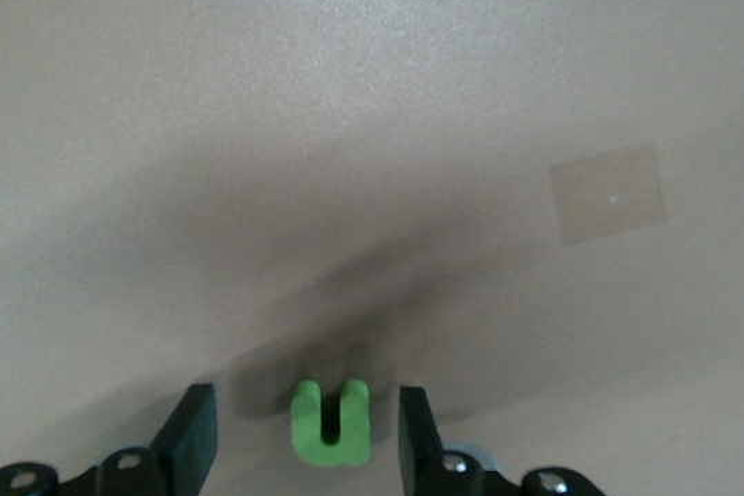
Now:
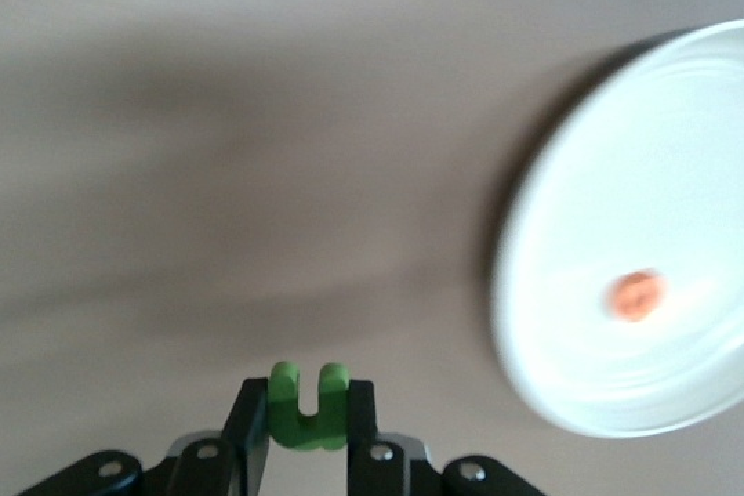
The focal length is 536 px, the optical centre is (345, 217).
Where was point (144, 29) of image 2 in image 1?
out of view
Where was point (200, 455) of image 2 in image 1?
on the gripper
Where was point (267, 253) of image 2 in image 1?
out of view
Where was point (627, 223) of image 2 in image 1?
out of view
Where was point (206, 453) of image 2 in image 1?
on the gripper
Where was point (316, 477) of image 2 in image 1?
out of view
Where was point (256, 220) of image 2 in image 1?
out of view
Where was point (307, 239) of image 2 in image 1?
out of view
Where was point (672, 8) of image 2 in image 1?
out of view
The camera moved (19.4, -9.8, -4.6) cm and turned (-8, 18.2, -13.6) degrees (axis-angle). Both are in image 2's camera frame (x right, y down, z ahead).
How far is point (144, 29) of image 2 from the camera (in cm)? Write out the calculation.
Match in image 1: out of view, so can't triangulate
Estimated depth ≈ 18.1 cm
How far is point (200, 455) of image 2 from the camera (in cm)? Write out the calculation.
Match in image 1: it moves with the camera, so can't triangulate
Estimated depth ≈ 11.6 cm
